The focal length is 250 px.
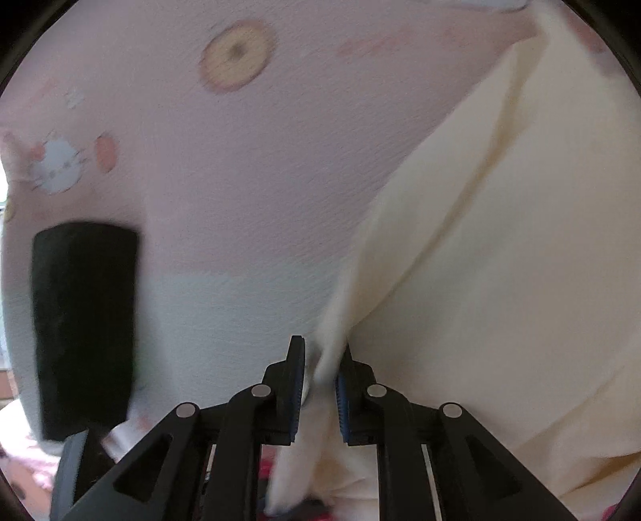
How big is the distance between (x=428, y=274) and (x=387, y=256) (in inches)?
0.95

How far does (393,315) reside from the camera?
0.126 metres

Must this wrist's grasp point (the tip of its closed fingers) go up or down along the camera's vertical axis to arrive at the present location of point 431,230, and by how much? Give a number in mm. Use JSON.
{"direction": "up", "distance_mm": 58}

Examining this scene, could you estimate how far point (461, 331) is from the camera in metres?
0.115

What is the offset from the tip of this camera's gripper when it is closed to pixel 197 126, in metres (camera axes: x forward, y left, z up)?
(0.017, 0.094, 0.146)

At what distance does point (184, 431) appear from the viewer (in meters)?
0.052

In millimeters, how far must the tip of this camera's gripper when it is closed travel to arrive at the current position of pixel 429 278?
66

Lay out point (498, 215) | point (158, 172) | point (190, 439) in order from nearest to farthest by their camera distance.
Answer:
point (190, 439), point (498, 215), point (158, 172)

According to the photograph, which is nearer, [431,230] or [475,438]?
[475,438]

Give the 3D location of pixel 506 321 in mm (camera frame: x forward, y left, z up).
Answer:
(108, -105, -28)

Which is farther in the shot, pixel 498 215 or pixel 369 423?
pixel 498 215

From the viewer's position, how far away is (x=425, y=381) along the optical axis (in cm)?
11.8

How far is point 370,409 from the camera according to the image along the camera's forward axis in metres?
0.074

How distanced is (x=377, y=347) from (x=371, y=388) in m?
0.048

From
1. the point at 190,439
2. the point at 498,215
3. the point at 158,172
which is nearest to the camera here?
the point at 190,439

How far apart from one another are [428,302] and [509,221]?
69 mm

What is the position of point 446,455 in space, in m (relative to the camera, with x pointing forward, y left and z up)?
(0.051, -0.038, -0.055)

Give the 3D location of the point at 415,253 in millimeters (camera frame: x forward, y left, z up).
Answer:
(123, -50, 10)

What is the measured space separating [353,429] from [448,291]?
8.7 centimetres

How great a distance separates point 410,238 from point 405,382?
7.9cm

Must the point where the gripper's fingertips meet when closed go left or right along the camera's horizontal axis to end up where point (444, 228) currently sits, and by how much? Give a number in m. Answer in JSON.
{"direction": "right", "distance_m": 0.065}

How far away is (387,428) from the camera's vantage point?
61 millimetres

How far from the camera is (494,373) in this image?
0.106 metres

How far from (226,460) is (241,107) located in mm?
190

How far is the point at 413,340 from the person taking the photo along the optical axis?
122 millimetres

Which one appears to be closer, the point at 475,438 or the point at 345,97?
the point at 475,438

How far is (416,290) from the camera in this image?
12.4 centimetres
